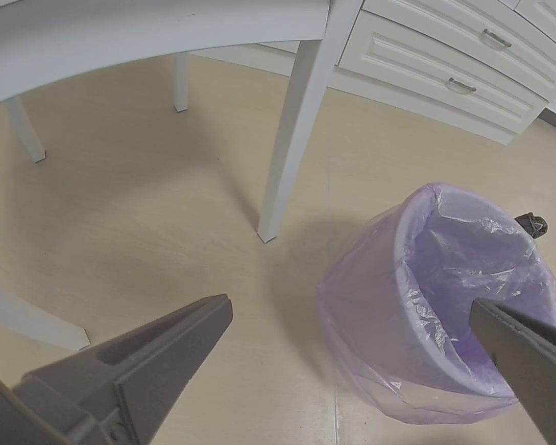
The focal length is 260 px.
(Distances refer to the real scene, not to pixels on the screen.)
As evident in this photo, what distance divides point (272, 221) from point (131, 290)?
23.8 cm

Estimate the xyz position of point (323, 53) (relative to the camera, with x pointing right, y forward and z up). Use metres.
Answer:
(0.030, 0.176, 0.130)

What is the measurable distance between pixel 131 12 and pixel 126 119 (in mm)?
552

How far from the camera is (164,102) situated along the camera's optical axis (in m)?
0.59

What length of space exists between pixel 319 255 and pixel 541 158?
1.26m

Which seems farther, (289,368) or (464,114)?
(464,114)

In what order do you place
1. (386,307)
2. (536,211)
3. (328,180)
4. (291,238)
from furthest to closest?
(536,211)
(328,180)
(291,238)
(386,307)

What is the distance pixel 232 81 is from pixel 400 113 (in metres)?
0.54

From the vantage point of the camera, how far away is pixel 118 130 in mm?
528

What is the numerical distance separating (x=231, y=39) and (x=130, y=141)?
483mm

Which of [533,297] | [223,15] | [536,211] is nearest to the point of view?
[223,15]

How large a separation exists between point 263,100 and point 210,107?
0.14 meters

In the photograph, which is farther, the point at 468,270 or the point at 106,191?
the point at 106,191

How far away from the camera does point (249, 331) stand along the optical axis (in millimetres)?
391

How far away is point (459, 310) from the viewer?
28.4 cm

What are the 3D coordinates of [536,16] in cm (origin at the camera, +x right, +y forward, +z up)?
(68.5, 35.0, 55.3)

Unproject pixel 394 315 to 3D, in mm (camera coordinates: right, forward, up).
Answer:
(84, 185, -73)

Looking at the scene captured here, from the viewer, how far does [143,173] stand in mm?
490

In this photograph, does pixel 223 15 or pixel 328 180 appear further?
pixel 328 180

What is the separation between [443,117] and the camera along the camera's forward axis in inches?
29.42

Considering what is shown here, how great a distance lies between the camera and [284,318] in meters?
0.41

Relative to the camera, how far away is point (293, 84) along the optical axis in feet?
0.71

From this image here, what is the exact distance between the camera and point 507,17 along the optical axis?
1.268 feet
